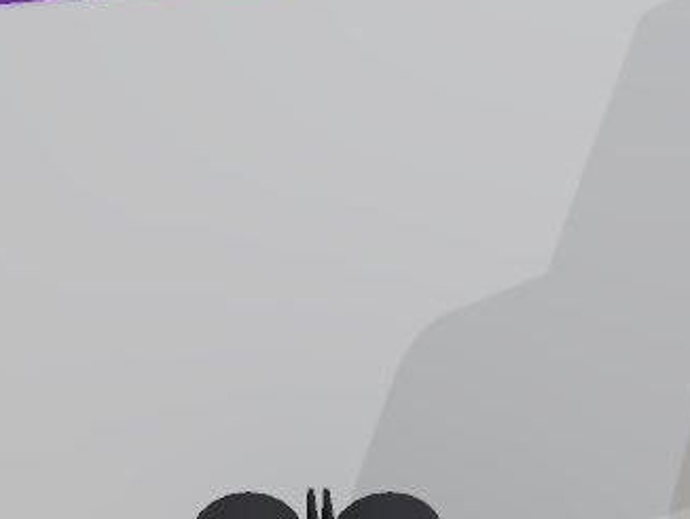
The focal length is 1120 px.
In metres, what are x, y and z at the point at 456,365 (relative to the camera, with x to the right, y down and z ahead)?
(0.012, 0.012, 0.129)

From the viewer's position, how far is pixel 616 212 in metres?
0.129

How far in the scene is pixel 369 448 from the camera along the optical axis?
0.426 ft

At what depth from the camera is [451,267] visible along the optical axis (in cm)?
12.9

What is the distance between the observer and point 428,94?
5.04 inches

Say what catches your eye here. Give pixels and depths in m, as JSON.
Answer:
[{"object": "box", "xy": [331, 308], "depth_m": 0.129}]

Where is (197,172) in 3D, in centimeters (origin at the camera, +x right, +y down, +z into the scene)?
(-1.7, -1.0, 12.8)

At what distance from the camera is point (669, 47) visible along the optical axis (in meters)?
0.128

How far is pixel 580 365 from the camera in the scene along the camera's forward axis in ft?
0.424

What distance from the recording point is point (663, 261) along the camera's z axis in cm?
12.9

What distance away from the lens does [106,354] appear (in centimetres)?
12.9
